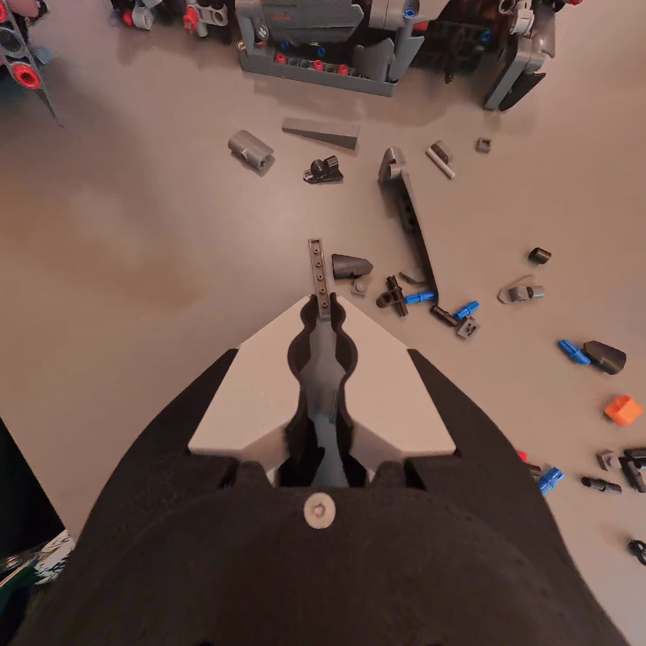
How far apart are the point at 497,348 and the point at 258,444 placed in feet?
0.478

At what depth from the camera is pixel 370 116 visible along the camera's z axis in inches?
6.94

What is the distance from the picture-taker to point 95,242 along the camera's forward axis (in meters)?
0.159

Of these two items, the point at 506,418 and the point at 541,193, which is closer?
the point at 506,418

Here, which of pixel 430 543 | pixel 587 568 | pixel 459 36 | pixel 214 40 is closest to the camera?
pixel 430 543

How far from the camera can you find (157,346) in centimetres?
15.0

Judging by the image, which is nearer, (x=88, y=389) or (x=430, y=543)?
(x=430, y=543)

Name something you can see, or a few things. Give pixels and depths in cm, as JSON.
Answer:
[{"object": "narrow dark grey studded plate", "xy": [318, 269], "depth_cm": 15.7}, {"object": "long dark panel", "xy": [409, 216], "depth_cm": 15.7}, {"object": "orange block", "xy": [620, 410], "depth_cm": 14.1}]

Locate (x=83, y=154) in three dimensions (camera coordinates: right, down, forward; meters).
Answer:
(-0.148, -0.104, 0.167)

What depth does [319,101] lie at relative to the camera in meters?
0.177

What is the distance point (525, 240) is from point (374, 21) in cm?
14.6

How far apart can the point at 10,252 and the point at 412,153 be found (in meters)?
0.247

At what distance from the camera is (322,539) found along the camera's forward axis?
4.6cm

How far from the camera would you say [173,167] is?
0.551 feet

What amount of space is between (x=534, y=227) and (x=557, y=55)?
0.130m

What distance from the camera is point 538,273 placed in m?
0.161

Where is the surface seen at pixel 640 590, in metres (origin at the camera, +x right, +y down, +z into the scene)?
(0.157, 0.133, 0.134)

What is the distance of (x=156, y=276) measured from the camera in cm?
15.7
